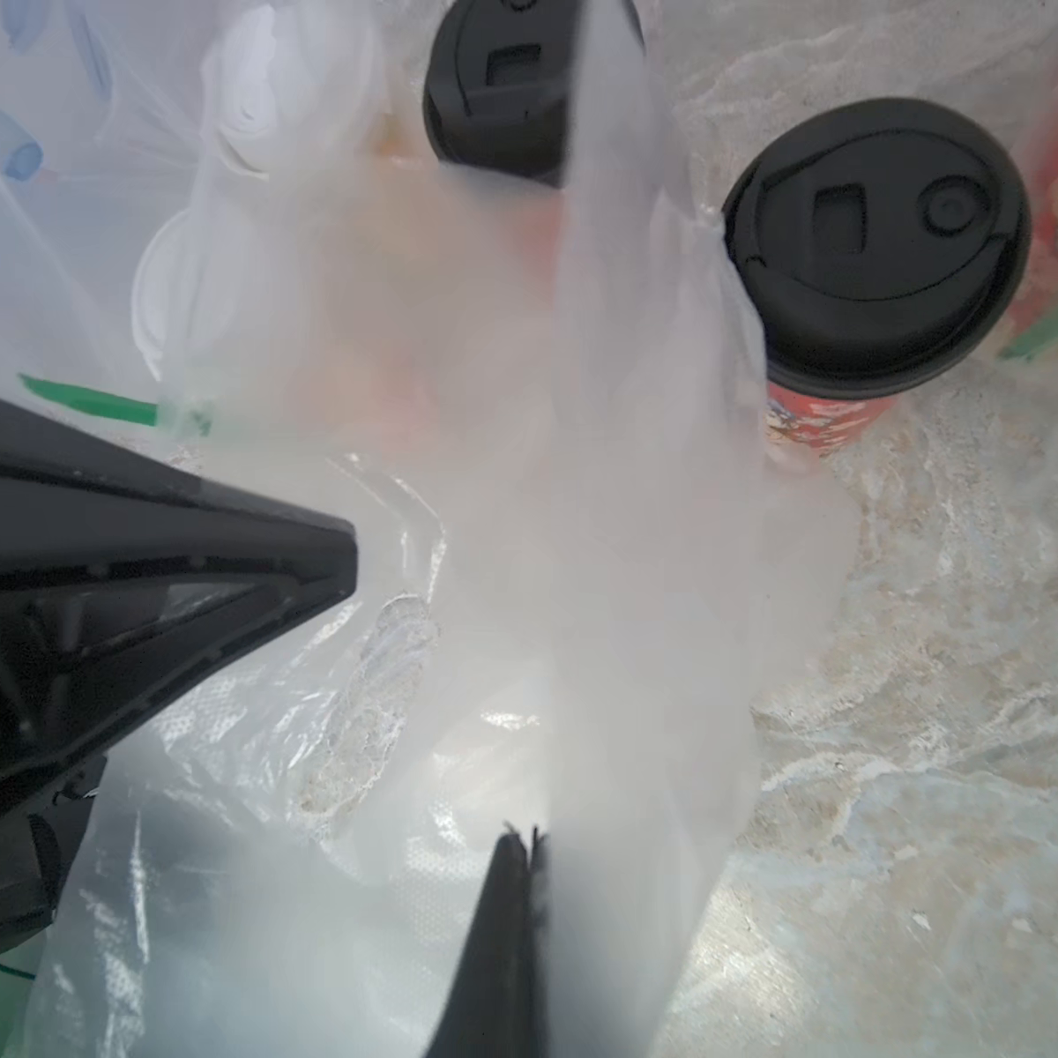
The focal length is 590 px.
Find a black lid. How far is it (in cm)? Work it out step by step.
Position in the image: (875, 211)
Edge pixels: (839, 108), (928, 379)
Apparent size = √((928 − 839)² + (379 − 108)²) = 285 px
True size ≈ 8.2 cm
Depth = focal length × true size / apparent size = 590 × 8.2 / 285 = 17.0 cm
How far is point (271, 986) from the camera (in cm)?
38.9
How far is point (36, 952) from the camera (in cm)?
45.3
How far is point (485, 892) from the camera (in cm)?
7.9
